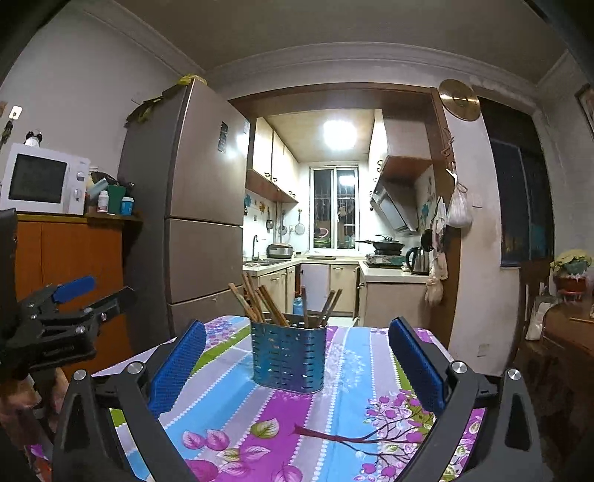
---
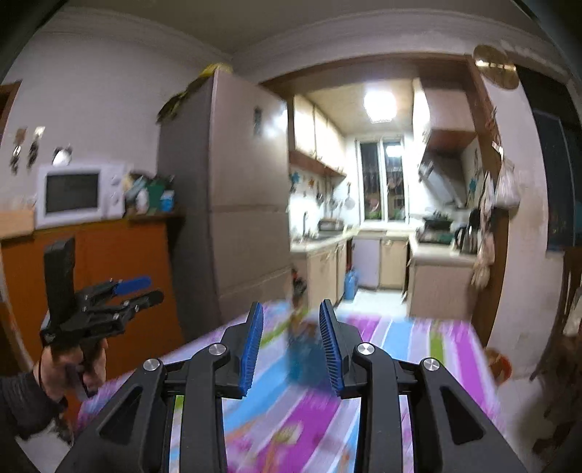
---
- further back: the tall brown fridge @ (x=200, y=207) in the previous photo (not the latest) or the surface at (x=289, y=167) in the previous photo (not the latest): the surface at (x=289, y=167) in the previous photo (not the latest)
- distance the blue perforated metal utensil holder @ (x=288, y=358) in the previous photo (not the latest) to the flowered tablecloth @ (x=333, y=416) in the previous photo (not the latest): 0.14 meters
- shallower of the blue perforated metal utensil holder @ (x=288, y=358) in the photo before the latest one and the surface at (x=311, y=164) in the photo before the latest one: the blue perforated metal utensil holder @ (x=288, y=358) in the photo before the latest one
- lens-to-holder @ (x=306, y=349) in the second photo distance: 0.37 meters
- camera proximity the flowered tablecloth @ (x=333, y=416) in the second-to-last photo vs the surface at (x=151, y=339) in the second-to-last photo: the flowered tablecloth @ (x=333, y=416) in the second-to-last photo
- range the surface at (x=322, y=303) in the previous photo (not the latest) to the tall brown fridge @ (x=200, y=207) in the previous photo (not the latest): 2.44 meters
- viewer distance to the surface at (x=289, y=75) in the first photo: 1.33 meters
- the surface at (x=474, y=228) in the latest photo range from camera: 1.01 meters
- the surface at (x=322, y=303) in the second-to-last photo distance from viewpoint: 3.07 meters
